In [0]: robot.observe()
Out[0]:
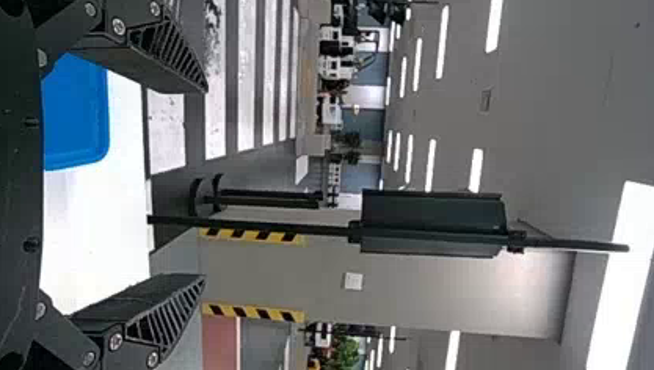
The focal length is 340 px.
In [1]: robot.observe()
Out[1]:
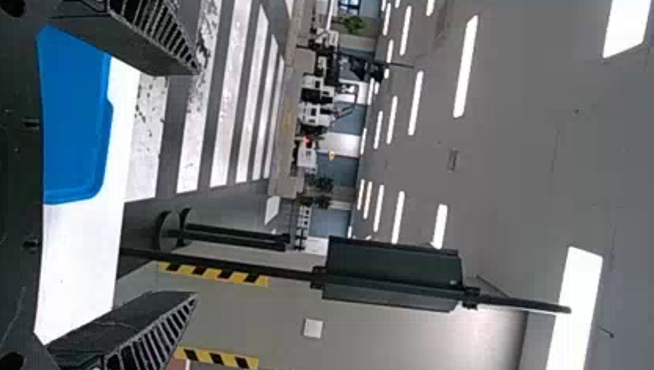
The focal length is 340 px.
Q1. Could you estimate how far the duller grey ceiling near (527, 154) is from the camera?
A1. ~265 cm

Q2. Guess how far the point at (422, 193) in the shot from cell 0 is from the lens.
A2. ~169 cm

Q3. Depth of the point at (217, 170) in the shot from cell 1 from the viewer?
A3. ~331 cm

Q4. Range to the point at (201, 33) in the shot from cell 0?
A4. ~230 cm

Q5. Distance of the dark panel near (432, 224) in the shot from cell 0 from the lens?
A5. ~163 cm

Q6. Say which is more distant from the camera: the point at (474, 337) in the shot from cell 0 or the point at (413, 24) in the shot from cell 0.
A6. the point at (413, 24) in the shot from cell 0

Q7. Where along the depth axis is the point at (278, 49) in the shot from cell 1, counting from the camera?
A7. ~539 cm

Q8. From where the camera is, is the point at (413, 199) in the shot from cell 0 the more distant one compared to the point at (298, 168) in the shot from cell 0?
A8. no

